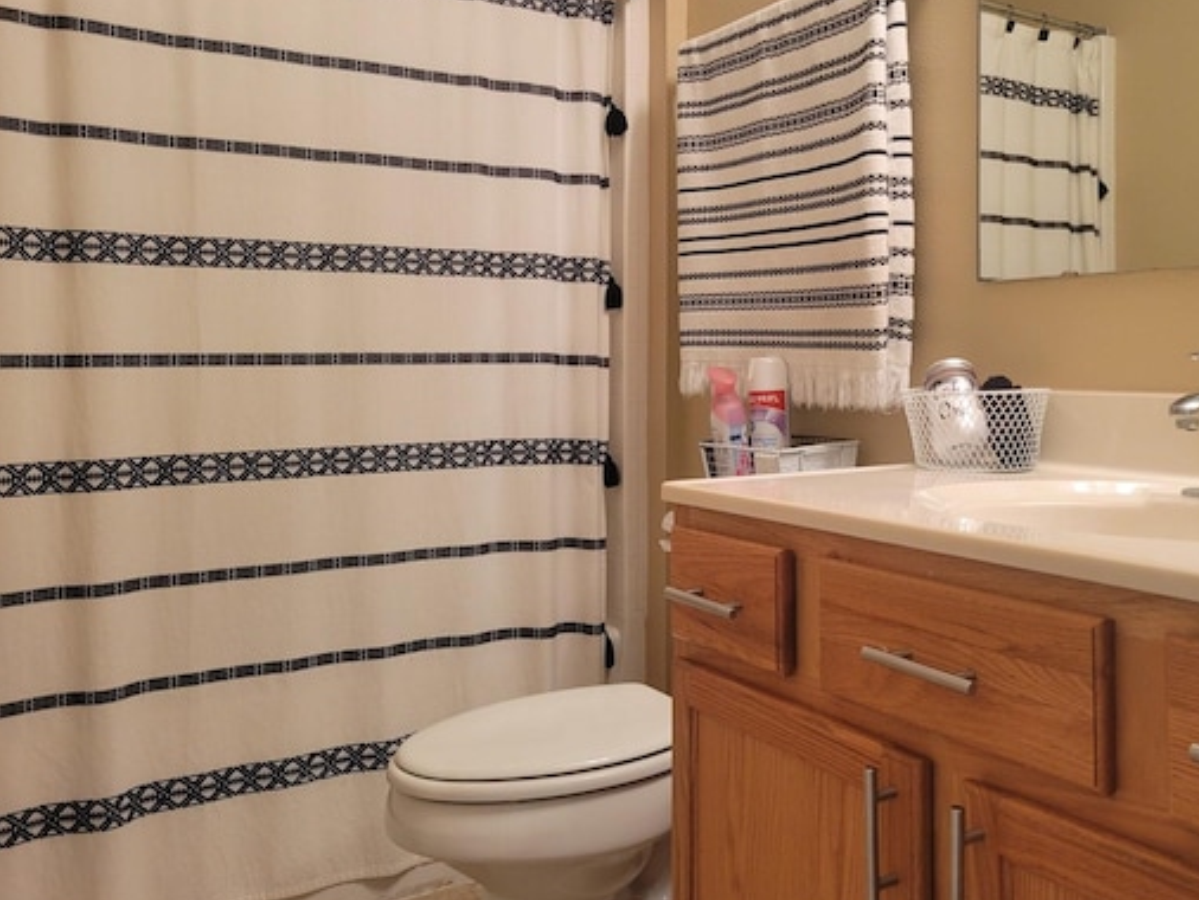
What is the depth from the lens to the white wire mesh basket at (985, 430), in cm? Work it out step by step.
Opposite edges: (903, 410), (1046, 410)
True size across the line of sight ≈ 18.1 cm
Apparent size = 1046 − 903 = 143 px
Focal length ≈ 1070 px
Depth = focal length × true size / apparent size = 1070 × 18.1 / 143 = 135.4 cm
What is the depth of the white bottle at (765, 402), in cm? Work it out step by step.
Opposite edges: (766, 356), (769, 449)
True size across the line of sight ≈ 14.5 cm
Apparent size = √((769 − 766)² + (449 − 356)²) = 93 px
Depth = focal length × true size / apparent size = 1070 × 14.5 / 93 = 166.8 cm
